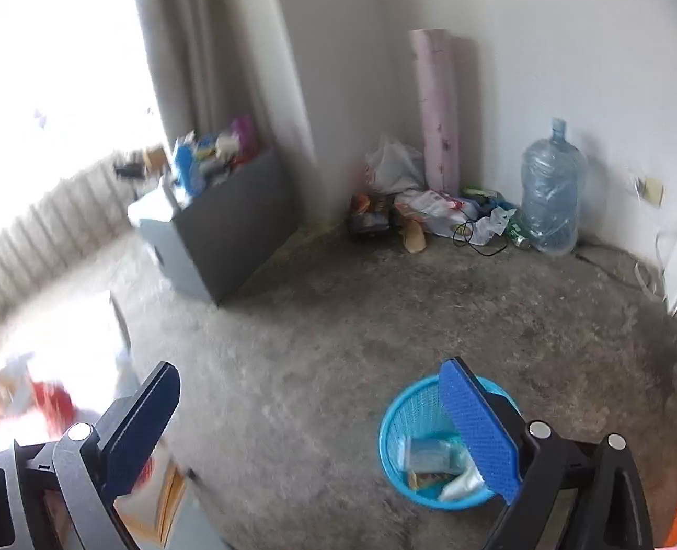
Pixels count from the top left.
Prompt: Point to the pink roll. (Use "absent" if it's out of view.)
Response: <437, 107>

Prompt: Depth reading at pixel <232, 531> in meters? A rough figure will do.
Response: 0.54 meters

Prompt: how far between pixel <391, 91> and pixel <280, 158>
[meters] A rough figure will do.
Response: 0.64 meters

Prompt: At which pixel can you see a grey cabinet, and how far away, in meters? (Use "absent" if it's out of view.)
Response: <227, 228>, 1.11 meters

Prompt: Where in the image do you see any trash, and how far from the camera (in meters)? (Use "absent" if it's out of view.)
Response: <437, 464>, 0.55 meters

